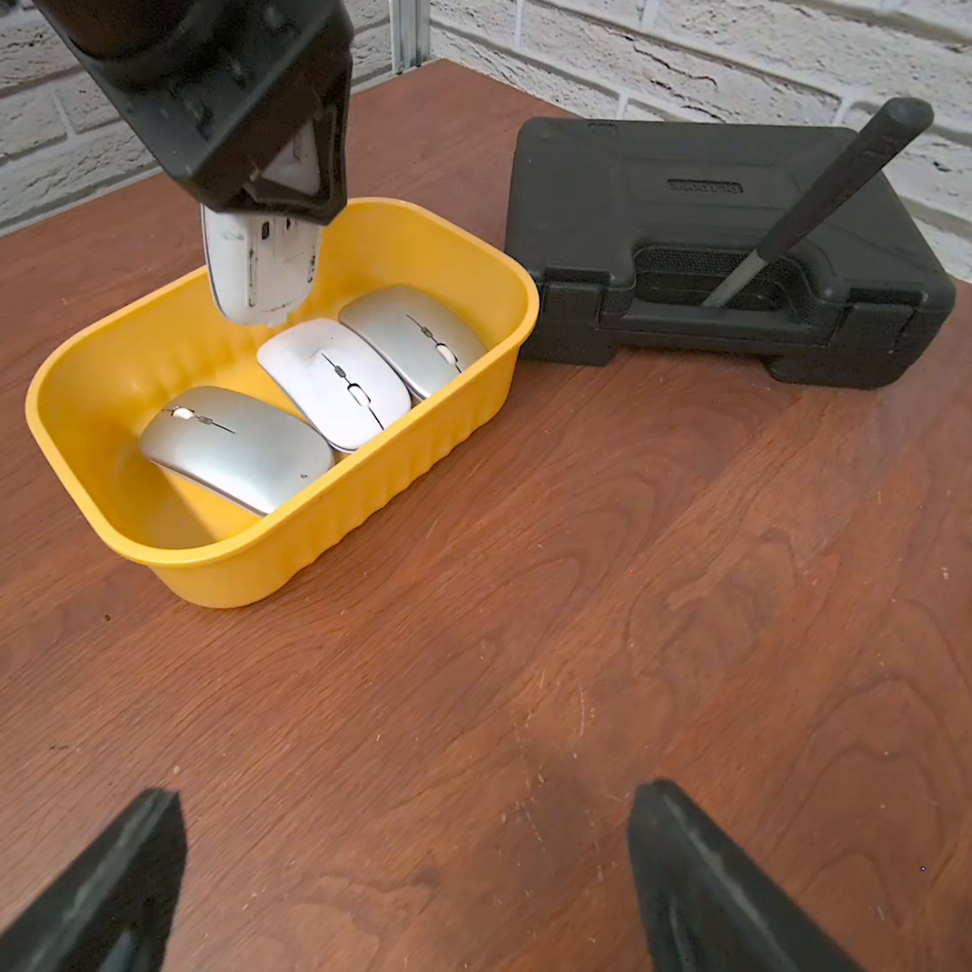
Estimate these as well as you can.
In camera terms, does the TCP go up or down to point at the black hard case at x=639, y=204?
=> up
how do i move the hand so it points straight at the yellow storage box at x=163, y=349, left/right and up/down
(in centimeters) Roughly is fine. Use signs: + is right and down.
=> (-14, +0)
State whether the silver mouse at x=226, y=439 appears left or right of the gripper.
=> left
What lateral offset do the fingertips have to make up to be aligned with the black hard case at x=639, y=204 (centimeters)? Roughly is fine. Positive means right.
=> +14
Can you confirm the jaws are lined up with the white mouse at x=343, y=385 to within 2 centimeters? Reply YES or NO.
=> NO
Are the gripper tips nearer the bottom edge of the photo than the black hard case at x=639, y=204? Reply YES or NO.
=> YES
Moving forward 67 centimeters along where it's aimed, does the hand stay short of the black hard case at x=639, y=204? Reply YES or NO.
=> NO
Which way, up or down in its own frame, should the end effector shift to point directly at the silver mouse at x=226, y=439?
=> down
